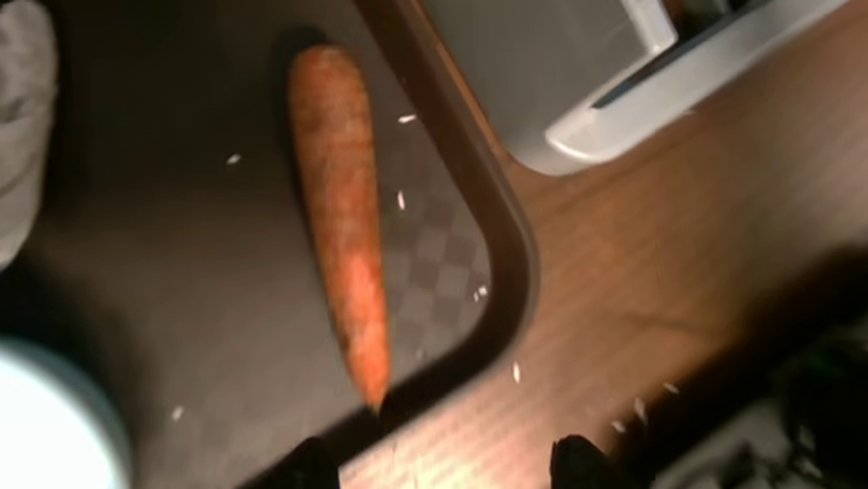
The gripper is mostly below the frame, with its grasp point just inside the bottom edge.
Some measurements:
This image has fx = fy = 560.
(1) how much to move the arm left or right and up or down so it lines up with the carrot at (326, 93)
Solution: left by 3.6 centimetres, up by 4.4 centimetres
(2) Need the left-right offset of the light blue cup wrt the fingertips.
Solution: left by 14.5 centimetres
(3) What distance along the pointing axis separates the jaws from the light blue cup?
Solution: 7.0 centimetres
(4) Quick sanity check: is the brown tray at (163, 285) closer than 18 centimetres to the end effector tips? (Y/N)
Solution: Y
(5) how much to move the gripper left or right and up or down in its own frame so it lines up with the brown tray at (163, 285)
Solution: left by 9.8 centimetres, down by 2.0 centimetres
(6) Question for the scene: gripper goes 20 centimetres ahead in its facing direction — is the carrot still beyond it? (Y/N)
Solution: N
